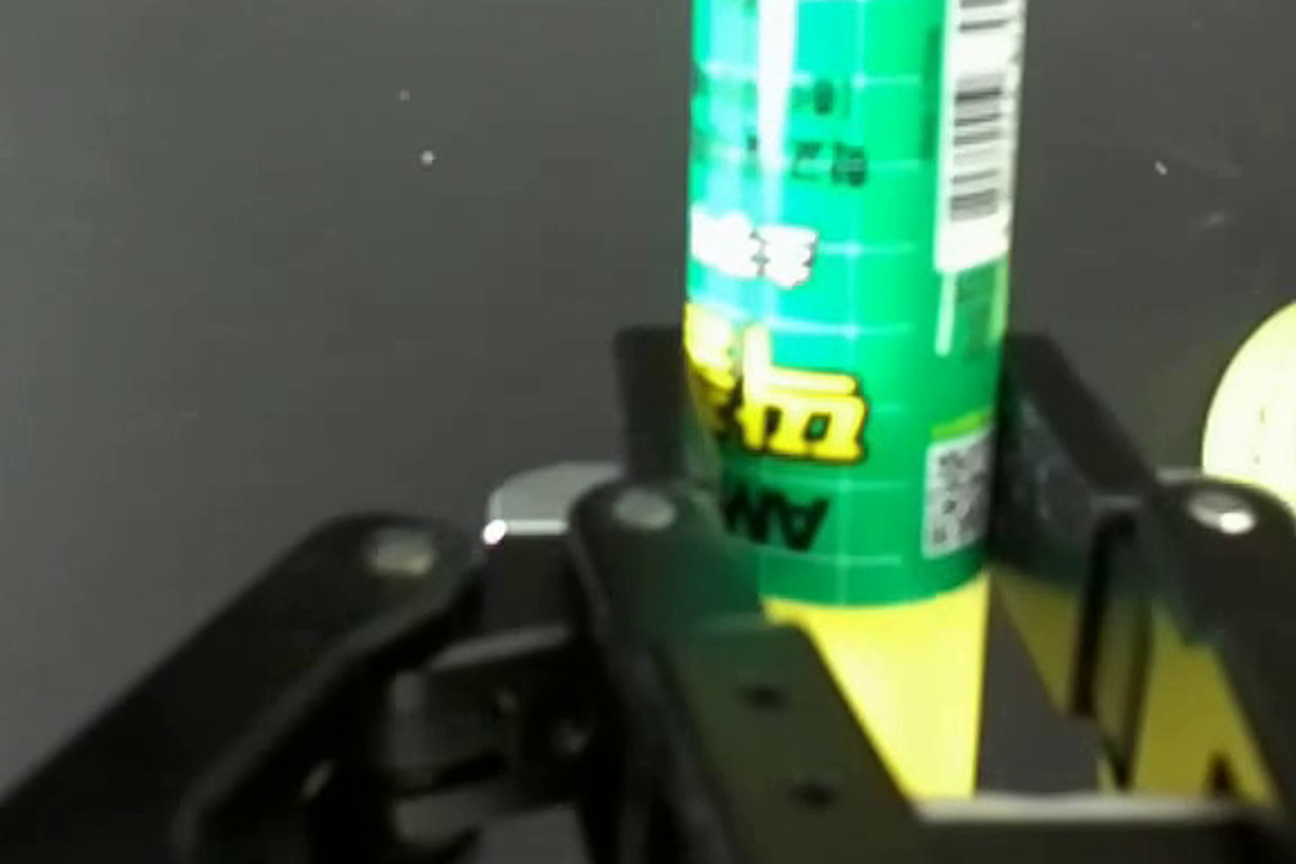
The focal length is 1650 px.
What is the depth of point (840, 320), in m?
0.152
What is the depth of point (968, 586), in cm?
16.3
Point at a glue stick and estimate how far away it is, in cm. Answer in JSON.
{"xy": [867, 118], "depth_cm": 14.7}
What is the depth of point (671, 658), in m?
0.101
